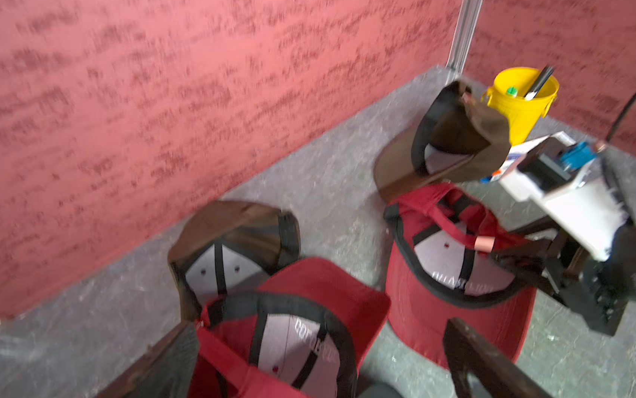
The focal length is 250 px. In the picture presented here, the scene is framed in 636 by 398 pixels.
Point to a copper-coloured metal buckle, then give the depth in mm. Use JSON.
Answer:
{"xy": [483, 244], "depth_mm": 328}

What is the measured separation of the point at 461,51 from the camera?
26.82 inches

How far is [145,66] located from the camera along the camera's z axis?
35.1 cm

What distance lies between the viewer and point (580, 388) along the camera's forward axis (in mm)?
308

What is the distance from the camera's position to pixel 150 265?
48.9 centimetres

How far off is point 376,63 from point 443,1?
0.691 feet

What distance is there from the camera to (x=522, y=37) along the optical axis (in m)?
0.561

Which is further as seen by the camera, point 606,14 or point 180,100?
point 606,14

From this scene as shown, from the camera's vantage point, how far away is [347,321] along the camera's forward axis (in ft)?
1.145

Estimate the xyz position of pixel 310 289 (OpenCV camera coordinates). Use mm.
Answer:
(-11, 126, 387)

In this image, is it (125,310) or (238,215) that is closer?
(238,215)

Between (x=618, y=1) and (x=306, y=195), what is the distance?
0.633 metres

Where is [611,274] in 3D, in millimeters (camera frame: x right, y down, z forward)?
(238, 57, 205)

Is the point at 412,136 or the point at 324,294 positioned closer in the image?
the point at 324,294

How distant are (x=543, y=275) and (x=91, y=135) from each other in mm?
603

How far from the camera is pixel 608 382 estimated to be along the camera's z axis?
0.307 meters

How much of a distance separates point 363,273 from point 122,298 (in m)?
0.428

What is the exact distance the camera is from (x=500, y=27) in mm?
590
